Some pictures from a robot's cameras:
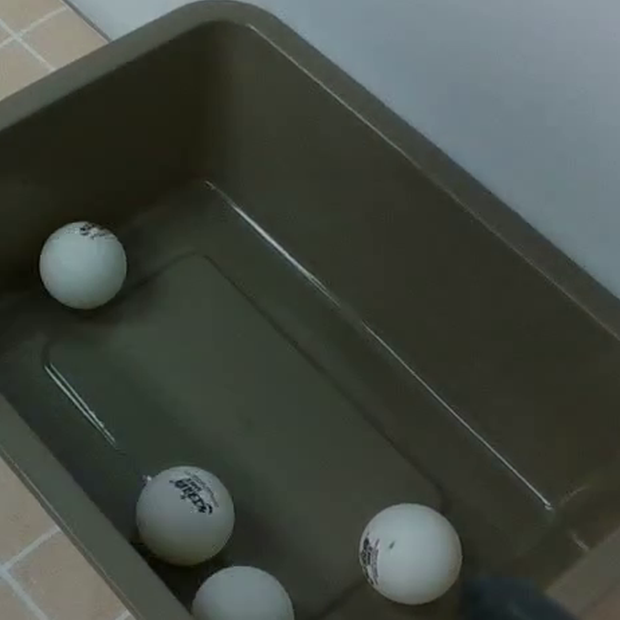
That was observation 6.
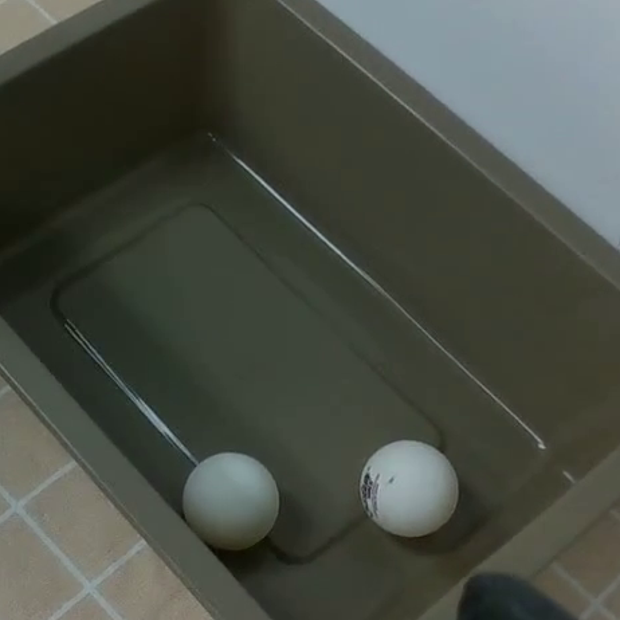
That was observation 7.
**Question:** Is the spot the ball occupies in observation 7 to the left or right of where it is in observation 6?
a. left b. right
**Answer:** a

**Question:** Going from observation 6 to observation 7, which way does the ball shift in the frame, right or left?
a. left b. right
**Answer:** a

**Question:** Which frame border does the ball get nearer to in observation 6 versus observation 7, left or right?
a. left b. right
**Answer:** b

